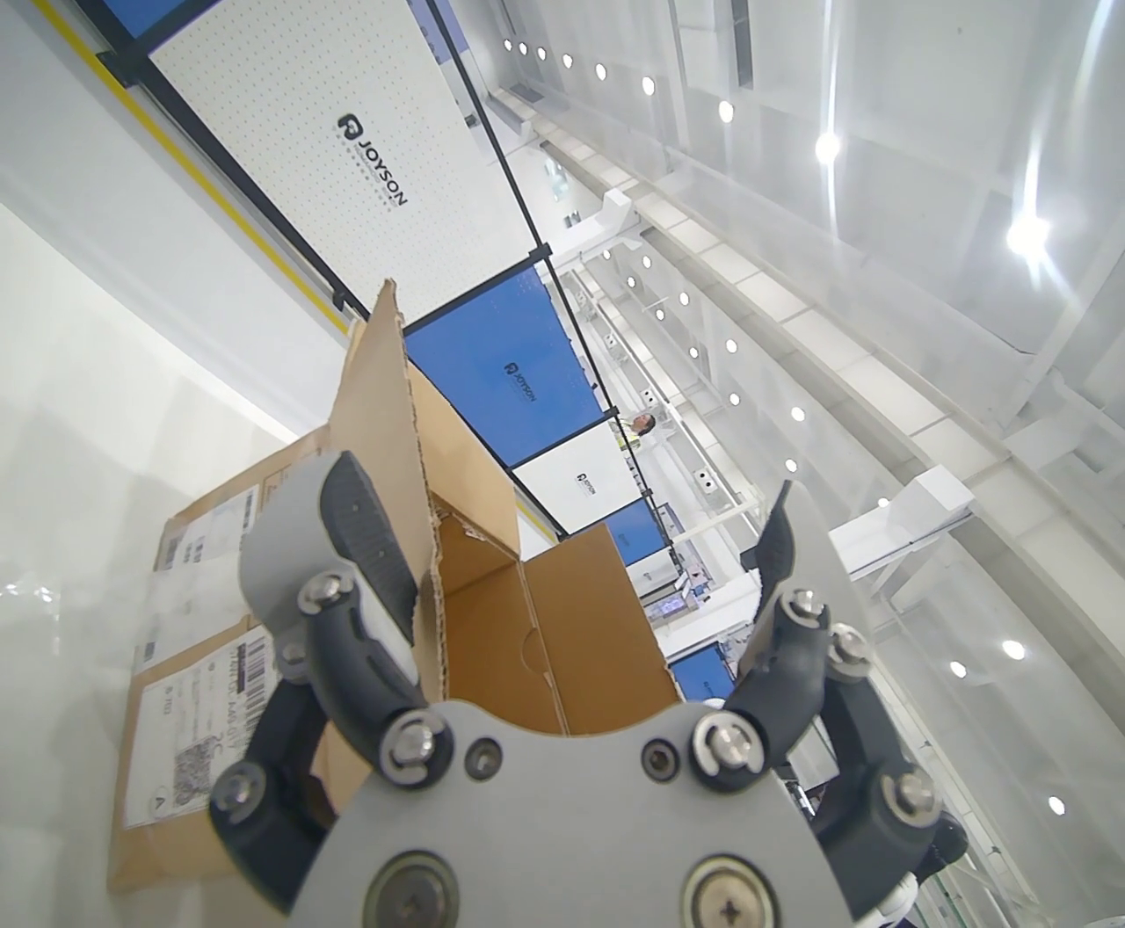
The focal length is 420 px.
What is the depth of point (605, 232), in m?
7.005
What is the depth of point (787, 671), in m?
0.071
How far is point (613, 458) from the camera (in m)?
3.876
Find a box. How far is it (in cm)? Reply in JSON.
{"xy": [548, 642], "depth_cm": 47.1}
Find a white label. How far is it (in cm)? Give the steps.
Pixel: (197, 720)
Edges: (146, 824), (230, 643)
Apparent size = sqrt((230 - 146)^2 + (824 - 643)^2) = 200 px
Actual size: about 9.1 cm
Distance from the camera = focal length * actual size / apparent size = 420 * 9.1 / 200 = 19.1 cm
